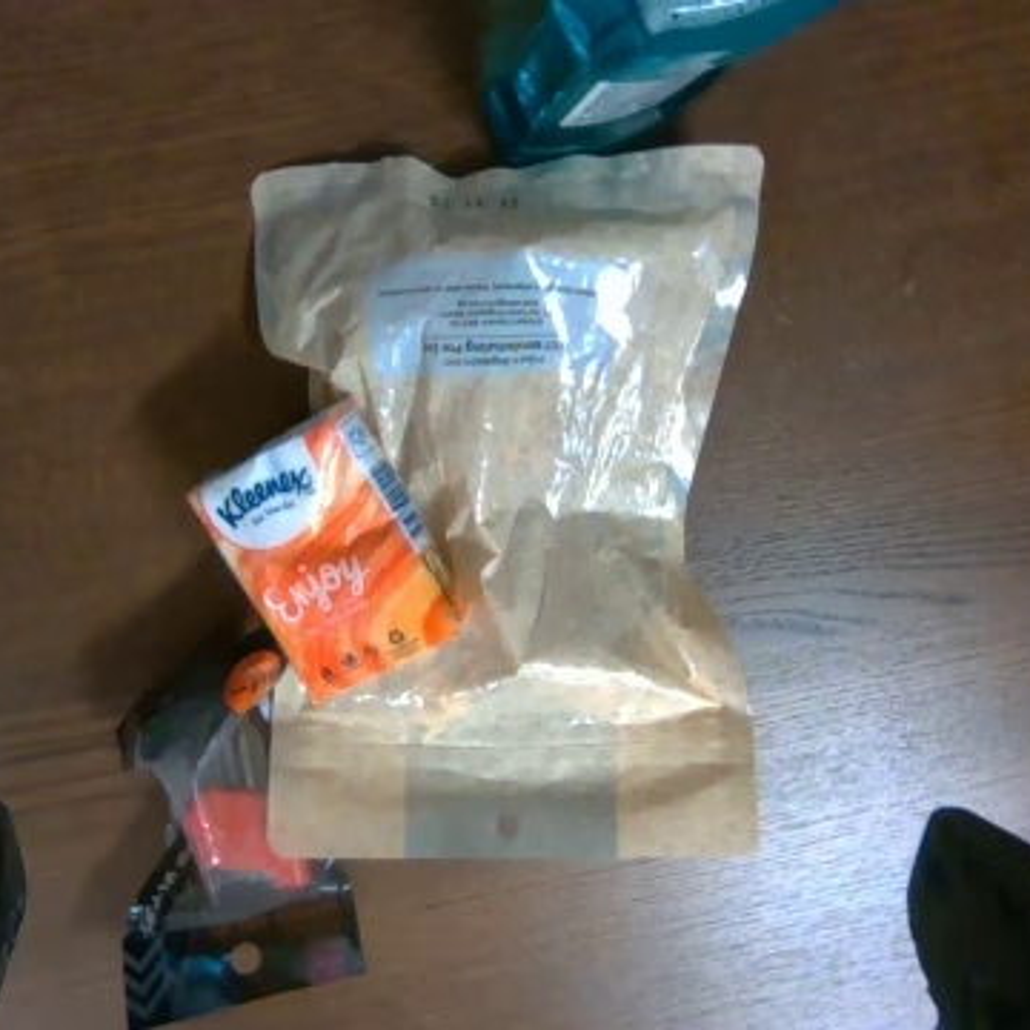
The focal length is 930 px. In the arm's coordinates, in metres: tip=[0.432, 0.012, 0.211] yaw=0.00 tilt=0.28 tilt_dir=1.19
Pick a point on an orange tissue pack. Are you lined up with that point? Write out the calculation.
Orange tissue pack: pixel (310, 516)
Going straight down, the gripper lands at: (401, 534)
Error right in the image ~ -0.025 m
Error up in the image ~ 0.005 m
Image right, in the arm's axes = (cos(yaw), sin(yaw)) = (cos(0.00), sin(0.00)) = (1.000, 0.000)
Image up, in the arm's axes = (-sin(yaw), cos(yaw)) = (0.000, 1.000)
Move = error right * image right + error up * image up = -0.025 * (1.000, 0.000) + 0.005 * (0.000, 1.000) = (-0.025, 0.005) m
Goal = tip + move = (0.432, 0.012) + (-0.025, 0.005) = (0.407, 0.017) m
Length of the move = sqrt((-0.025)**2 + 0.005**2) = 0.025 m
Lined up (within 0.02 m)? 0.025 >= 0.02, so no
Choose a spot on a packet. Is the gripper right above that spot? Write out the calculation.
Packet: pixel (507, 301)
Going straight down, the gripper lands at: (401, 534)
Error right in the image ~ 0.031 m
Error up in the image ~ 0.065 m
Image right, in the arm's axes = (cos(yaw), sin(yaw)) = (cos(0.00), sin(0.00)) = (1.000, 0.000)
Image up, in the arm's axes = (-sin(yaw), cos(yaw)) = (0.000, 1.000)
Move = error right * image right + error up * image up = 0.031 * (1.000, 0.000) + 0.065 * (0.000, 1.000) = (0.031, 0.065) m
Goal = tip + move = (0.432, 0.012) + (0.031, 0.065) = (0.463, 0.077) m
Length of the move = sqrt(0.031**2 + 0.065**2) = 0.072 m
Lined up (within 0.02 m)? 0.072 >= 0.02, so no
